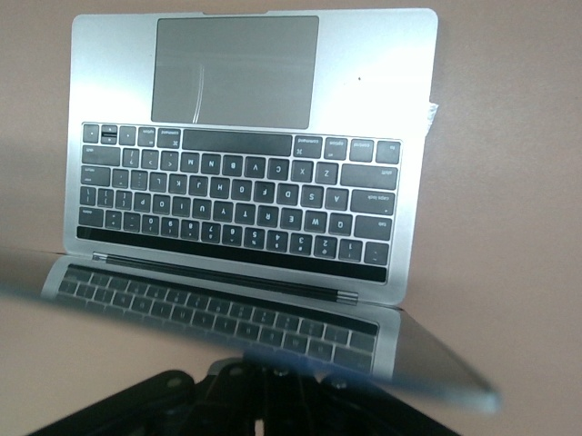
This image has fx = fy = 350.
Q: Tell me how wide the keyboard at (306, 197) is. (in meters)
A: 0.101
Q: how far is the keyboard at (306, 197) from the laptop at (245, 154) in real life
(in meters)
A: 0.058
